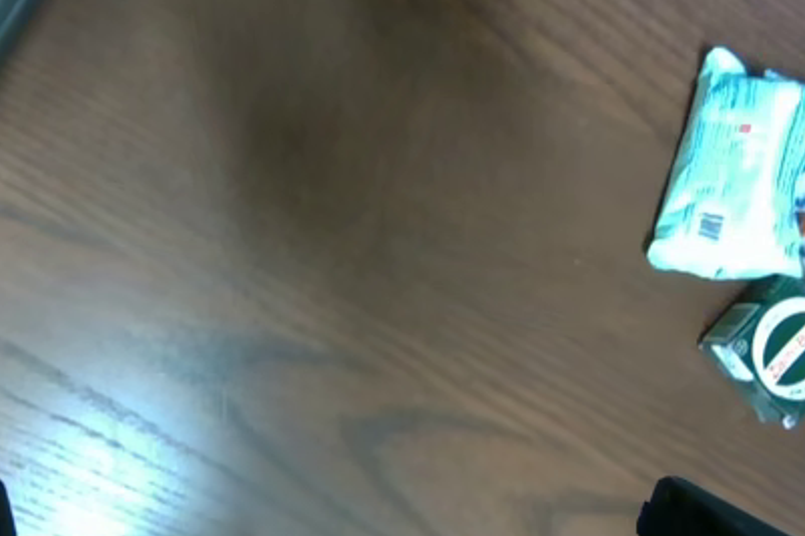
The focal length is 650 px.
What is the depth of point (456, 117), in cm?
34.7
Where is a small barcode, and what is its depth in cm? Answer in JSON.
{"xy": [711, 221], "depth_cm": 34.4}
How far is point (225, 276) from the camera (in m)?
0.33
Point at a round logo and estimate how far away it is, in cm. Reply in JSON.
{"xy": [795, 348], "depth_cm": 35.4}
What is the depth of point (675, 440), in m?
0.37
